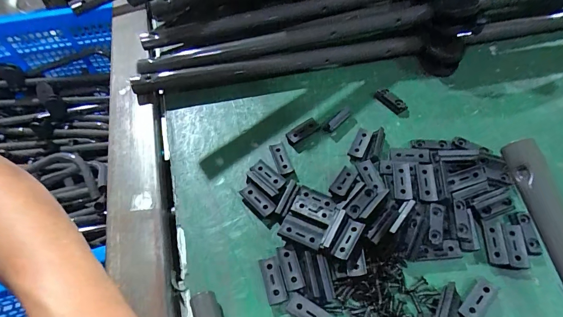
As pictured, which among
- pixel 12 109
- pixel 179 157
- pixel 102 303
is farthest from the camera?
pixel 12 109

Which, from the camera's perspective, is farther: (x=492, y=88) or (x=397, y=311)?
(x=492, y=88)

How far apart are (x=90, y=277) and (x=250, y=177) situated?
141 mm

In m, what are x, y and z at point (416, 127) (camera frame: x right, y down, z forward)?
(0.136, -0.031, 0.347)

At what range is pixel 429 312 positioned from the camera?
0.252 m

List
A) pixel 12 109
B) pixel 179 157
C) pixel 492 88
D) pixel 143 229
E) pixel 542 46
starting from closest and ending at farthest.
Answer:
pixel 143 229 → pixel 179 157 → pixel 492 88 → pixel 542 46 → pixel 12 109

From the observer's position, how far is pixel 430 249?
270 millimetres

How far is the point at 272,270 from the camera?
0.267 m

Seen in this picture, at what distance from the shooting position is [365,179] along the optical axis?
1.006 ft

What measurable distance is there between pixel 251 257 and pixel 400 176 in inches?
5.71

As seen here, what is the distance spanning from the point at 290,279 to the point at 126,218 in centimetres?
14.8

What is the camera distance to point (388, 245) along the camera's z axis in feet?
0.876

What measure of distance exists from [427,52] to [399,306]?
27.9 centimetres

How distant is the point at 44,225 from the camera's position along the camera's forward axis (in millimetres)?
250

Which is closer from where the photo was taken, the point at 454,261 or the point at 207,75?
the point at 454,261

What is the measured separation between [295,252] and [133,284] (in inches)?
4.97

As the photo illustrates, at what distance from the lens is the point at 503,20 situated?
1.339 feet

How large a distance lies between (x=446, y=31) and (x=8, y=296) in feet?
2.413

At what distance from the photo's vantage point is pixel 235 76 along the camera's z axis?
38.7 centimetres

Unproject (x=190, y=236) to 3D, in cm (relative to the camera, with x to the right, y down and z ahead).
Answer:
(-7.7, 6.6, 29.3)

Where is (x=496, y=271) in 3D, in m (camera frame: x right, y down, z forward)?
(0.168, 0.089, 0.270)

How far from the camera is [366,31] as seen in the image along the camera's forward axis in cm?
40.2
